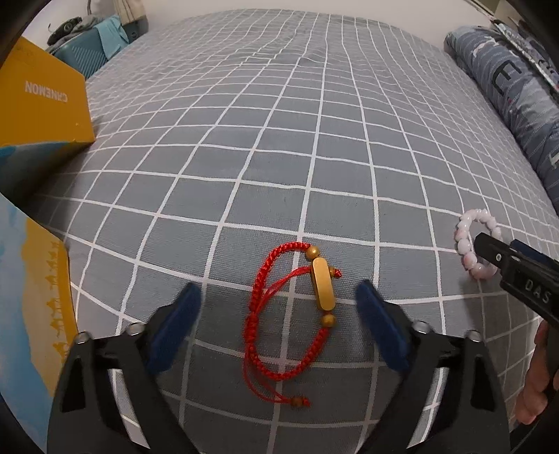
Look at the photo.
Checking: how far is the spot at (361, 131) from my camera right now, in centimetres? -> 18.8 cm
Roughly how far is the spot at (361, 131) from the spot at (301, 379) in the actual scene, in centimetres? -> 21.2 cm
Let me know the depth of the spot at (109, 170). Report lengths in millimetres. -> 157 mm
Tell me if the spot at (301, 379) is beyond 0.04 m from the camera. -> yes
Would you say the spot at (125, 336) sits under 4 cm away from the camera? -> no
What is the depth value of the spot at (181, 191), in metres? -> 0.144 m
